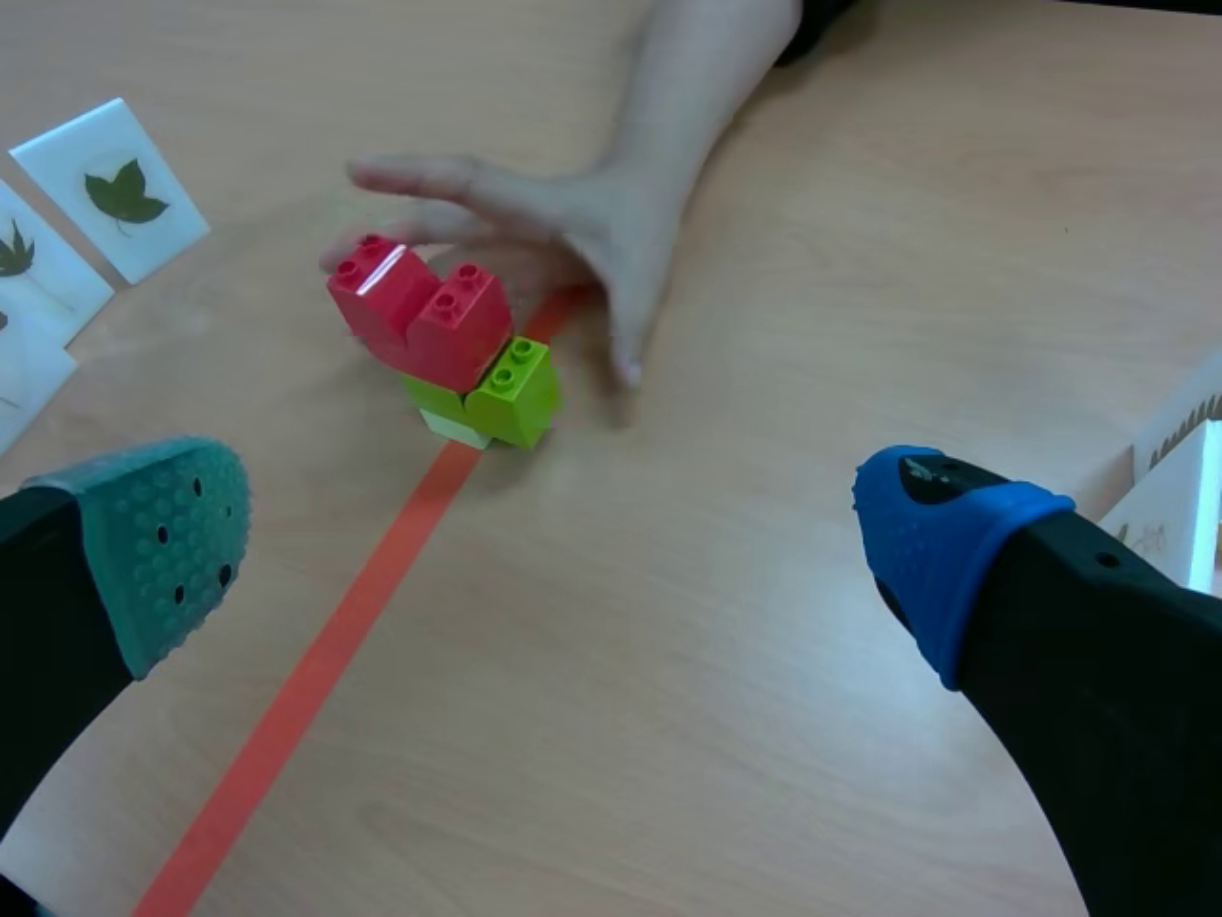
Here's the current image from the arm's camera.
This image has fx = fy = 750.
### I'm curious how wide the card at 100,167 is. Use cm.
Looks like 6.0 cm.

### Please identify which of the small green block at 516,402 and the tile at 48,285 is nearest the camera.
The small green block is closer.

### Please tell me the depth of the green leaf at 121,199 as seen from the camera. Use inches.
The camera is 16.7 in from the green leaf at 121,199.

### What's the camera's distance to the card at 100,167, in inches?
It's 16.0 in away.

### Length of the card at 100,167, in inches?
Around 3.6 in long.

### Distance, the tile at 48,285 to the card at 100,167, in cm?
Best guess: 7.3 cm.

